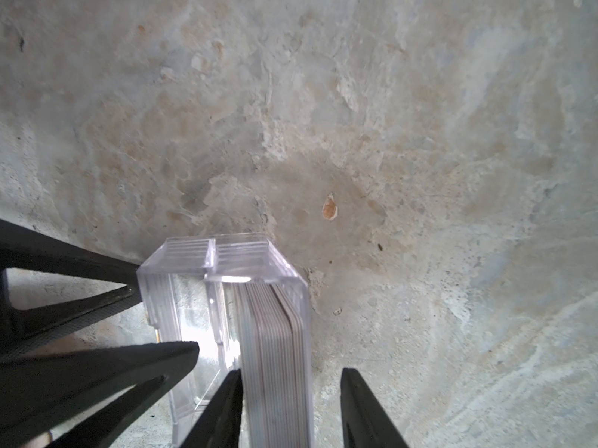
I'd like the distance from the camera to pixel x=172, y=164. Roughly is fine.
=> 138 mm.
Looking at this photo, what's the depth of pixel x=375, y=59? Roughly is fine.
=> 124 mm.
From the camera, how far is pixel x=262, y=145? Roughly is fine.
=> 134 mm.
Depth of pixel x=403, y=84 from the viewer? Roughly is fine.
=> 125 mm.
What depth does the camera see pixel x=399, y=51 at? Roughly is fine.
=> 123 mm.
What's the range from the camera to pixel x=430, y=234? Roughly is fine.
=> 134 mm.
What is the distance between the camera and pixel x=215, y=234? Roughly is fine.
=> 142 mm.
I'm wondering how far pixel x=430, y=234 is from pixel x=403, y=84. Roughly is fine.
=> 71 mm.
